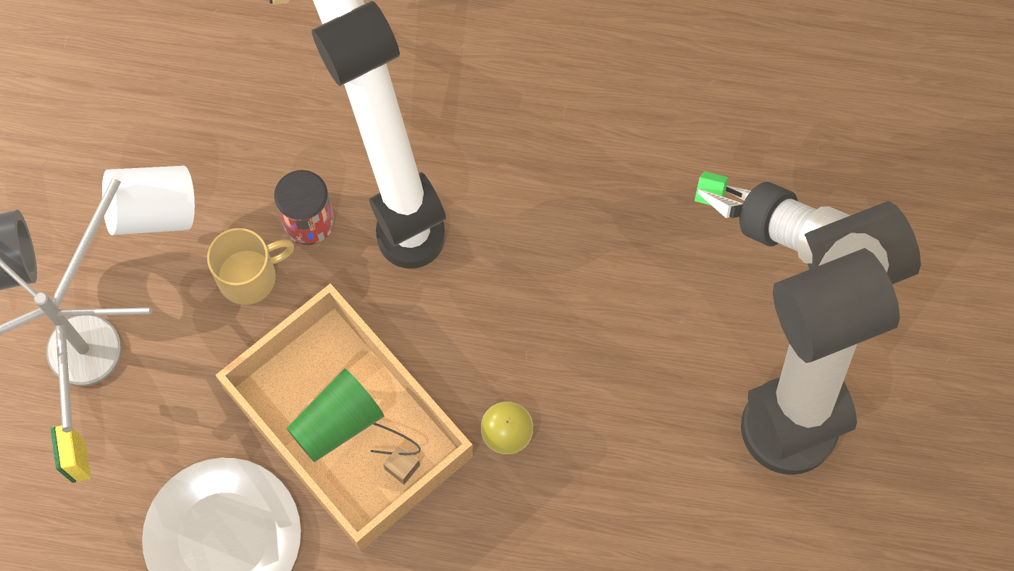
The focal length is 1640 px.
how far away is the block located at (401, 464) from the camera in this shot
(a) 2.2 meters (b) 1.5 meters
(a)
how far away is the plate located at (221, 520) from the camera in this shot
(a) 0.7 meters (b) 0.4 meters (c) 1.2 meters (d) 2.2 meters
(d)
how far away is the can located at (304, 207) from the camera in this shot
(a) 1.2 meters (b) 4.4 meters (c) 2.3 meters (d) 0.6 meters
(c)
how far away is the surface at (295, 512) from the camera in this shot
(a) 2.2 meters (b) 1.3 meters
(a)
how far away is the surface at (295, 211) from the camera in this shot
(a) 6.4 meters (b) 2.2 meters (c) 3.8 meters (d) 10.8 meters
(b)
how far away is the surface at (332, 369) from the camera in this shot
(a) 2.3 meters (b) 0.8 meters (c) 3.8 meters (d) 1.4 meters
(a)
